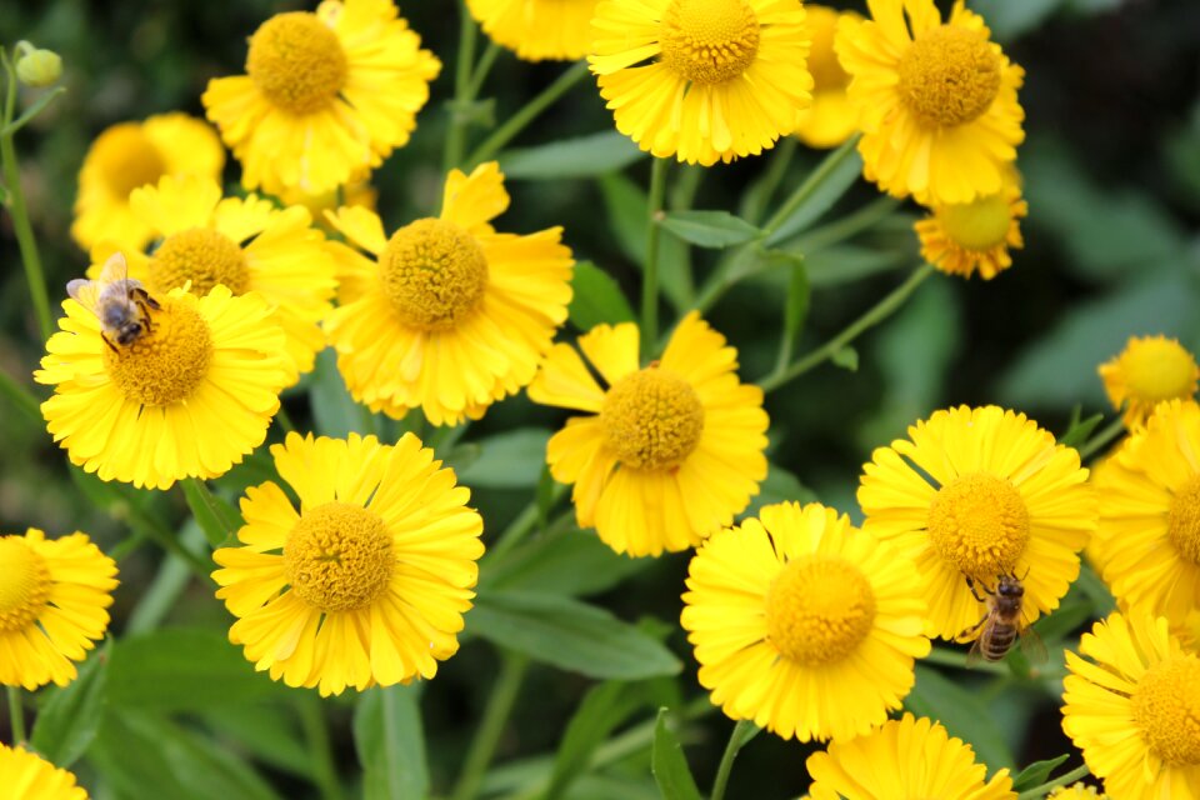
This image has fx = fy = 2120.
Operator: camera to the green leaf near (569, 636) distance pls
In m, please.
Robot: 0.367 m
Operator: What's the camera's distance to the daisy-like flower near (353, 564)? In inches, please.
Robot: 12.5 in
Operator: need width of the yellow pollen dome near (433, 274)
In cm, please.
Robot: 1.7 cm
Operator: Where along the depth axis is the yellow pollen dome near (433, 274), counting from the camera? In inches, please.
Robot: 13.6 in
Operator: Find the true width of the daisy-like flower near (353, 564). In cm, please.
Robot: 4.2 cm
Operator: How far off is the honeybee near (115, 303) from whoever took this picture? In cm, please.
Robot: 31.6 cm
